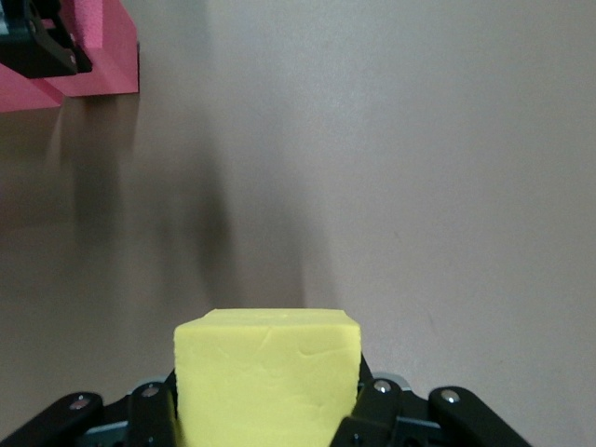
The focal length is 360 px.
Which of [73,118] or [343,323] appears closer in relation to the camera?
[343,323]

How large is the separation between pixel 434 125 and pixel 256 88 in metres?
0.150

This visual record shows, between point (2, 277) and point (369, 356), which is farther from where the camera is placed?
point (2, 277)

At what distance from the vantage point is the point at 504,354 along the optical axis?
24.9 cm

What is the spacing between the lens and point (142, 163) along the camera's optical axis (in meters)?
0.294

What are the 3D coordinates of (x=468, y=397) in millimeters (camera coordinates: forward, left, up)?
(107, -50, -51)

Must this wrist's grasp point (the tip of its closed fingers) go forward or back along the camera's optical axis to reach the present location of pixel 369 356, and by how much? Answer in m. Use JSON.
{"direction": "forward", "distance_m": 0.089}

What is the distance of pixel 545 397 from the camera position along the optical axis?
0.793ft

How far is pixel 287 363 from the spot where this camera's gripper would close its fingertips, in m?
0.058

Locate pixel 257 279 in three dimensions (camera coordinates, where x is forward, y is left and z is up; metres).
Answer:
(0.269, 0.032, -0.041)

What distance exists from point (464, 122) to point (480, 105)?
0.068 feet

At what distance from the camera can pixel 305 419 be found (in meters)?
0.108

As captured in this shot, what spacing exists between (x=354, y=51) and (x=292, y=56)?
5.3 centimetres

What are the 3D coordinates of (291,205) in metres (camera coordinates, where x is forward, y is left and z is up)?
(0.280, 0.007, 0.015)

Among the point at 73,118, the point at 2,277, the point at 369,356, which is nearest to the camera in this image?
the point at 369,356

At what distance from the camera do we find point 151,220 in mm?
283

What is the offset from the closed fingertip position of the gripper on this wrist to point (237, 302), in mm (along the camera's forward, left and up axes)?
(102, 36, 3)

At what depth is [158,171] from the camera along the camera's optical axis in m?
0.292

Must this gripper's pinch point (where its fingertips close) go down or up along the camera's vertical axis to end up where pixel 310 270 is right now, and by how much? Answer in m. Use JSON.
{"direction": "up", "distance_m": 0.026}

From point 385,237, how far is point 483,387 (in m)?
0.122

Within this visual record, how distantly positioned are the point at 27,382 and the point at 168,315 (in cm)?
11.3

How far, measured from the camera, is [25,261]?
282 mm

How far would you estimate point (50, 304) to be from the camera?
0.897 ft

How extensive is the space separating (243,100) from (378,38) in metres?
0.128

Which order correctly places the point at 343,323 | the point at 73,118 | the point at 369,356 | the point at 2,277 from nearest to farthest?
the point at 343,323
the point at 369,356
the point at 2,277
the point at 73,118

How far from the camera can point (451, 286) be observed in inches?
10.26

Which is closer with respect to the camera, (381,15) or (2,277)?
(2,277)
